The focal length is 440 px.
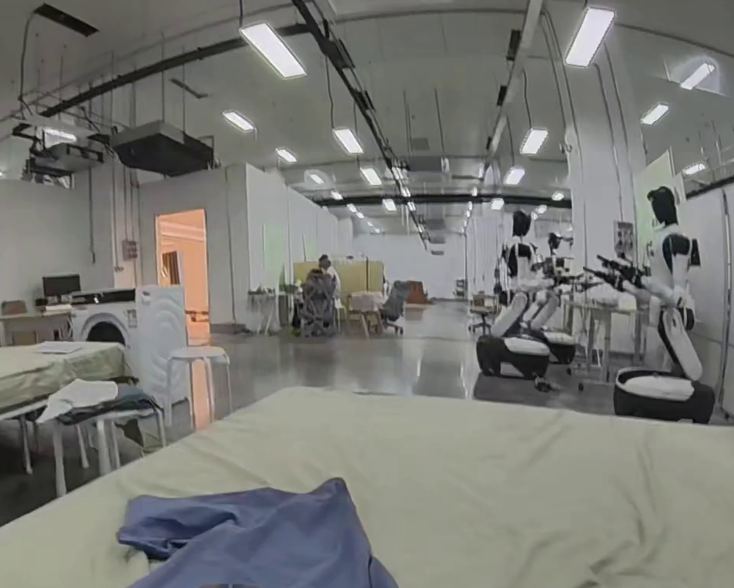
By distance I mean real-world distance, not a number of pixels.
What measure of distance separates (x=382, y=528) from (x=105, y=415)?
3.054 ft

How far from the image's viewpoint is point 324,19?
4.564 m

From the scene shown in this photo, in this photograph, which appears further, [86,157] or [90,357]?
[86,157]

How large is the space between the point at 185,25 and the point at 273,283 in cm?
479.8

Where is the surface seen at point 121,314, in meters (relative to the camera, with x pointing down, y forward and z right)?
(0.075, 2.394, -1.488)

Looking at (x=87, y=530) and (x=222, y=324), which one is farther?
(x=222, y=324)

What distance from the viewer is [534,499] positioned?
0.618 m

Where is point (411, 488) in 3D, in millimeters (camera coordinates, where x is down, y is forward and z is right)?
(299, 650, 83)

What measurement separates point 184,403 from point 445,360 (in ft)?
11.055

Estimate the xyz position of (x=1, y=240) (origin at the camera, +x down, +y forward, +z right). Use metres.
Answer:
(-1.206, 5.243, -5.559)

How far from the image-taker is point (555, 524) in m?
0.538

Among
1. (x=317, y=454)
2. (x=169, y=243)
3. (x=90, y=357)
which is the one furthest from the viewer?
(x=169, y=243)

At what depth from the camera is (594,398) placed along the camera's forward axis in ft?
11.391

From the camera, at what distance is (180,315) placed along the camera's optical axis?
285.1 centimetres

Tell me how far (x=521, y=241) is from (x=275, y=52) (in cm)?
318.5

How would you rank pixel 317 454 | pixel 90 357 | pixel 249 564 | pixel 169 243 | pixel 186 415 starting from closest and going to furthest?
pixel 249 564 < pixel 317 454 < pixel 90 357 < pixel 186 415 < pixel 169 243

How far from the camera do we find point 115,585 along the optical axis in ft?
1.049

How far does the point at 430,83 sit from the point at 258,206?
415.0 cm

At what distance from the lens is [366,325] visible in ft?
24.763

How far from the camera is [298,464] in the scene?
0.730m

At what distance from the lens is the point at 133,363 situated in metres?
2.391

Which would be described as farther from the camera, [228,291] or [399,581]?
[228,291]

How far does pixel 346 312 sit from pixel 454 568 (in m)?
7.386
